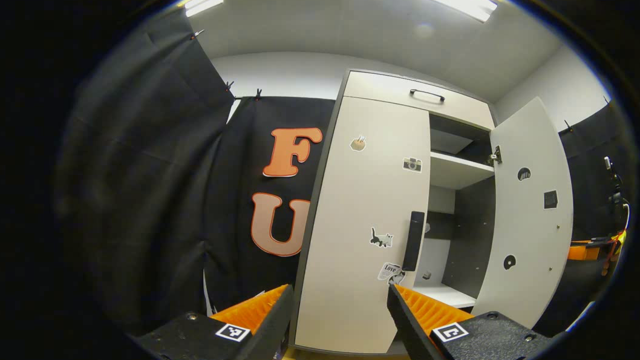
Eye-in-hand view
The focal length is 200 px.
What distance separates the drawer near (416,95) from the camera (inches)? Digits only.
Answer:
19.6
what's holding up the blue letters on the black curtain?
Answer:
The letters are orange, not blue; can't see what holds them.
From the camera, how far is point (469,256) (inches)? Digits only.
Answer:
17.8
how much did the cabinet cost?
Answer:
Can't tell from a photo.
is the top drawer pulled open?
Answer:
No, it's shut.
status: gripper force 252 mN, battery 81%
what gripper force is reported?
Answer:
252 mN
Tell which is farther away: point (272,327) or point (423,161).
Answer:
point (423,161)
distance camera the shoe cabinet near (356,226)
[inches] Digits only.
Answer:
15.7
